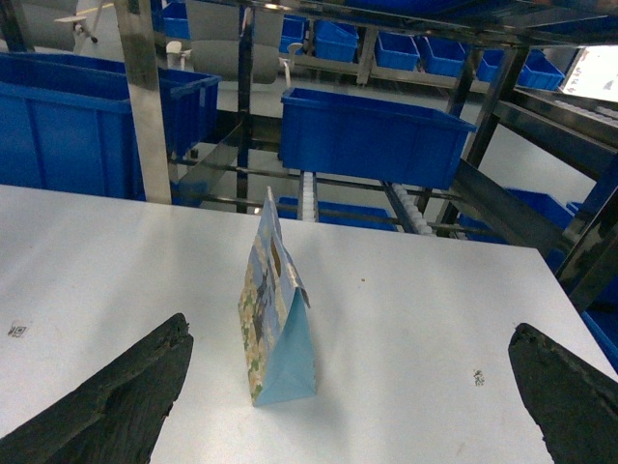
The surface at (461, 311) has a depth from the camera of 470 mm.
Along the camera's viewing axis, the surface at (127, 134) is 592 mm out.
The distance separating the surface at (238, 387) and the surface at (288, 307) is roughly 128 mm.
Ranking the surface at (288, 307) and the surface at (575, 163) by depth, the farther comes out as the surface at (575, 163).
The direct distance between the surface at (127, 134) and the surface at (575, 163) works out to 848 mm.
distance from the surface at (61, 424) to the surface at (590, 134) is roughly 996 mm
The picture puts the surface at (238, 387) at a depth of 353 mm.
